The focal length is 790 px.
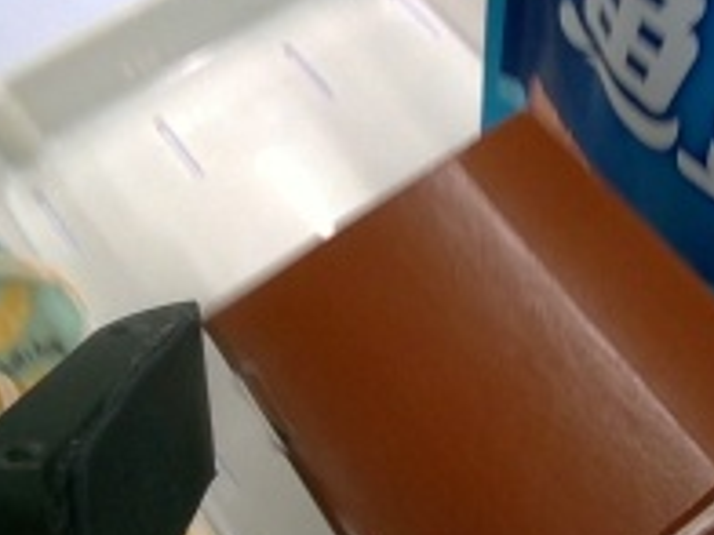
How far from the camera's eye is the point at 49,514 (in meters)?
0.07

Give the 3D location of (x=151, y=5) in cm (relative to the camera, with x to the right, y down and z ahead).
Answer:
(-7.9, -10.2, 32.9)

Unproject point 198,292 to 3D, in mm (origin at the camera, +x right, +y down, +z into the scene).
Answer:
(-58, 10, 306)

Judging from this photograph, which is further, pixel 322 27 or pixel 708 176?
pixel 322 27

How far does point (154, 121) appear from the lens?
1.130 feet

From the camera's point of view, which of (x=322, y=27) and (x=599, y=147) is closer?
(x=599, y=147)

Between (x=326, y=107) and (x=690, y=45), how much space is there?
0.680 feet

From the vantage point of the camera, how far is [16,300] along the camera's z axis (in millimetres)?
270

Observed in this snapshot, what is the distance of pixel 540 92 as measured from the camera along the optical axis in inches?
8.16

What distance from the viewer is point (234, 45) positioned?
358 millimetres

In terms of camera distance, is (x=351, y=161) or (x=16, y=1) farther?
(x=16, y=1)

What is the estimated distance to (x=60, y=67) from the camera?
12.83 inches

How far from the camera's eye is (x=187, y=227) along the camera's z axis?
320 millimetres

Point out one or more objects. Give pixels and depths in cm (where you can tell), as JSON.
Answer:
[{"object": "tray", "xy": [234, 121], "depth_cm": 34.0}, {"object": "carton", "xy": [508, 416]}]

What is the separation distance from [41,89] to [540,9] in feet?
0.70

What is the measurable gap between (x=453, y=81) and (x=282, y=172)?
82mm

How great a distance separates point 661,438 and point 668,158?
0.10 m

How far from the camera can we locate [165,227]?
0.32 meters
